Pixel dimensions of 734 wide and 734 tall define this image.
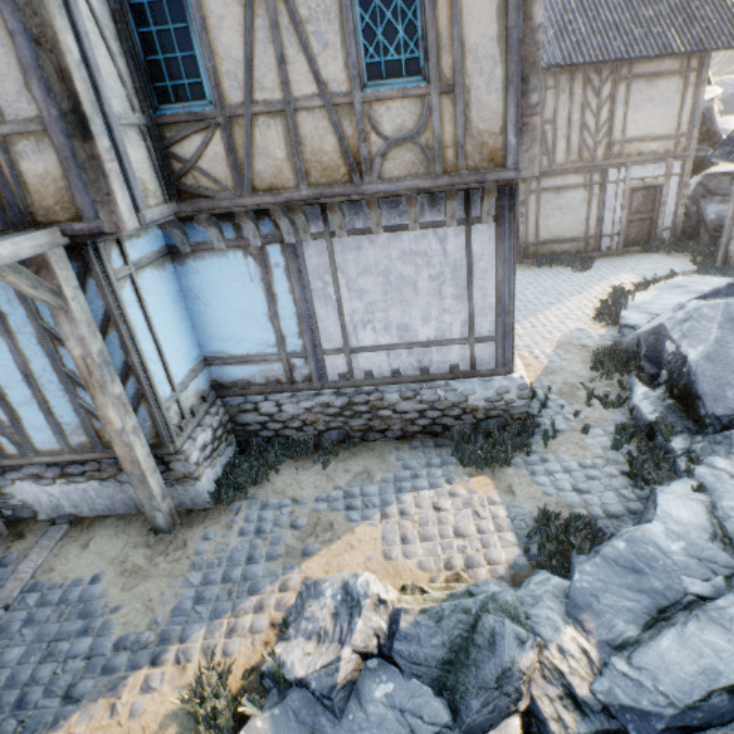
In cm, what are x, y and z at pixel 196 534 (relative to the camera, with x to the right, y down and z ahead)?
(-234, 235, 677)

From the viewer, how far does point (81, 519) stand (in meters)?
7.44

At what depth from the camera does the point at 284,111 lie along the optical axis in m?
5.74

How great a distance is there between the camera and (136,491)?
6553mm

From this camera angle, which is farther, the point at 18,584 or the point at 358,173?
the point at 18,584

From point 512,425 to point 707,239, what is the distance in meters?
13.3

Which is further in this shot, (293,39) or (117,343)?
(117,343)

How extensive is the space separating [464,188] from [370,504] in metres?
4.45

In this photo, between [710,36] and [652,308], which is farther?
[710,36]

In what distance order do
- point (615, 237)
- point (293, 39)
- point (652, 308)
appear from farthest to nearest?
point (615, 237)
point (652, 308)
point (293, 39)

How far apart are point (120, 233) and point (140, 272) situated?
117 cm

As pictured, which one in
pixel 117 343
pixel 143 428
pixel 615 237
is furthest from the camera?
pixel 615 237

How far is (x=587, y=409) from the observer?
321 inches

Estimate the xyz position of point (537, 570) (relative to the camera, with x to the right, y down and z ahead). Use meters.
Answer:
(1.94, 2.30, 5.15)

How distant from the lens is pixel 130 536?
22.8 ft

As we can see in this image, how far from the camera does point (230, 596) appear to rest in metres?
5.73

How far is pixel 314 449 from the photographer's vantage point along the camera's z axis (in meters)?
8.05

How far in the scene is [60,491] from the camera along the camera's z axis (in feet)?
24.0

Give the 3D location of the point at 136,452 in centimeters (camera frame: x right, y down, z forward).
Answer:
(-288, 110, 626)

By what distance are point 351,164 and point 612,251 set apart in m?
14.0

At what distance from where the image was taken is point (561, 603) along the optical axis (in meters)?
4.66

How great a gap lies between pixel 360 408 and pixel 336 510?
1801 mm

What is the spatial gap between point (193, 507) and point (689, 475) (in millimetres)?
7095
